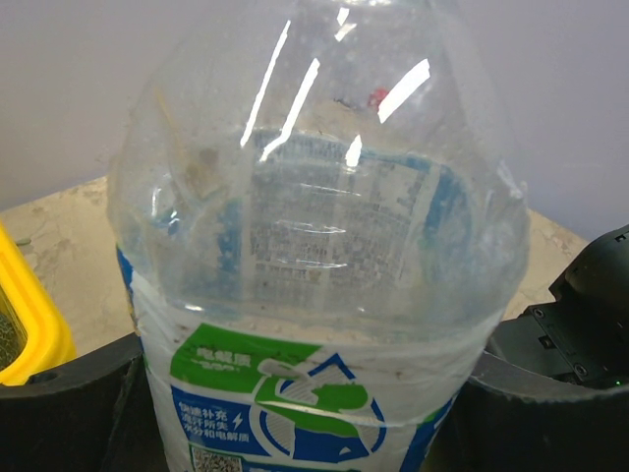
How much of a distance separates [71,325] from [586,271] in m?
0.482

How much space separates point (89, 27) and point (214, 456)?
0.576 metres

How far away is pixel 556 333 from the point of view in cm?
22.9

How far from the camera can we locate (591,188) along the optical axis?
26.86 inches

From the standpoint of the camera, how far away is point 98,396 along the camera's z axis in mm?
68

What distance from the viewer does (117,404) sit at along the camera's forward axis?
0.074 meters

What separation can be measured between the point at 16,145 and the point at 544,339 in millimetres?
619

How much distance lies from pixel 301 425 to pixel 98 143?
0.632 meters

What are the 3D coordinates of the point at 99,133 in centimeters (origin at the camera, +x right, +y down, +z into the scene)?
(-32.8, -15.7, 56.3)

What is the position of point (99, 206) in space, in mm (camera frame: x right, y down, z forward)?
(-322, -48, 554)

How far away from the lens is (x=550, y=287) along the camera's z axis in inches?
10.10

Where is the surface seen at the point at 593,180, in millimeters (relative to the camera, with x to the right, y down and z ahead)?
(485, -105, 675)

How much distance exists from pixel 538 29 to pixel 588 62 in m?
0.096

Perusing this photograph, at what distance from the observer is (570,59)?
0.617 meters

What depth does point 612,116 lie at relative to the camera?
61.4 centimetres

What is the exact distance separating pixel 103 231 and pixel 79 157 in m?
0.131

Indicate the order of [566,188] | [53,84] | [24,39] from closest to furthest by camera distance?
[24,39] → [53,84] → [566,188]

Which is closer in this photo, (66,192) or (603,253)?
(603,253)

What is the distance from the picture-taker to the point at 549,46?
2.057 feet

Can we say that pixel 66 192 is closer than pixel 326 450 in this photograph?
No

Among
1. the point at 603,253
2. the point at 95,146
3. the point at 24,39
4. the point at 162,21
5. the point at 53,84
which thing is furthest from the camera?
the point at 95,146

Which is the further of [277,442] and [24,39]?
[24,39]

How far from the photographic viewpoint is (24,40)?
43.7 cm
